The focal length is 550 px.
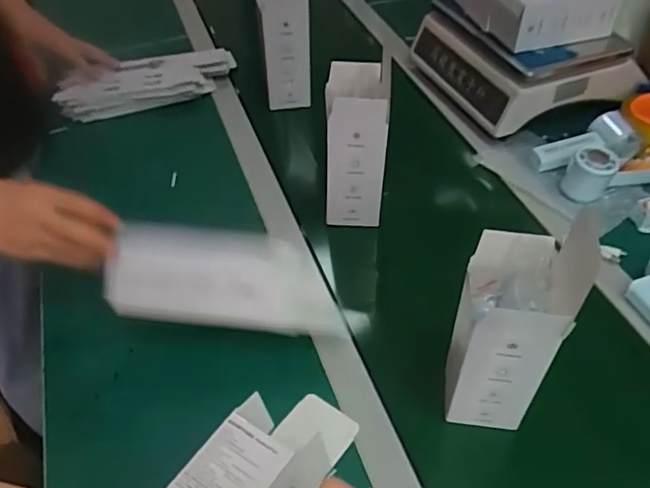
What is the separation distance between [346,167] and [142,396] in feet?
1.20

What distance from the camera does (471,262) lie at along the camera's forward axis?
1.616 ft

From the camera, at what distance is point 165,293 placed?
565 mm

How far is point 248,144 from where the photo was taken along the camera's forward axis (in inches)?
35.51

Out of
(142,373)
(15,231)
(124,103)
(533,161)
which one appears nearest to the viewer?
(15,231)

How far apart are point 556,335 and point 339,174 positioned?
1.202ft

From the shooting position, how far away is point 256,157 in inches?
34.18

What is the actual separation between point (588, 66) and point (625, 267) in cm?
33.6

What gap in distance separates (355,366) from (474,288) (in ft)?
0.51

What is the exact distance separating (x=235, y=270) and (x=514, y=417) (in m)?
0.31

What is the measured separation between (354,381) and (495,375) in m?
0.16

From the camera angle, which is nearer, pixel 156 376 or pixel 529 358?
pixel 529 358

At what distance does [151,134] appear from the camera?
991 mm

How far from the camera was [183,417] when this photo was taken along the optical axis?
0.60 meters

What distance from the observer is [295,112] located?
38.38 inches

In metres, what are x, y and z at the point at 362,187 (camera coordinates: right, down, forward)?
(0.048, -0.071, 0.714)

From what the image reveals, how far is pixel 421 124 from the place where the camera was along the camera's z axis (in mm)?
1046

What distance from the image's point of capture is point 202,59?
3.373 feet

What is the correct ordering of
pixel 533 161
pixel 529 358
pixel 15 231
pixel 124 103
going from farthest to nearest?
pixel 124 103, pixel 533 161, pixel 15 231, pixel 529 358

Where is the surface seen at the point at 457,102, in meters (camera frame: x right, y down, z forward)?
(0.213, -0.226, 0.915)

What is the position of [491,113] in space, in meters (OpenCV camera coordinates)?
(0.256, -0.198, 0.870)

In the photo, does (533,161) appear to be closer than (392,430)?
No

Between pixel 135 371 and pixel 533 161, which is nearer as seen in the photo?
pixel 135 371
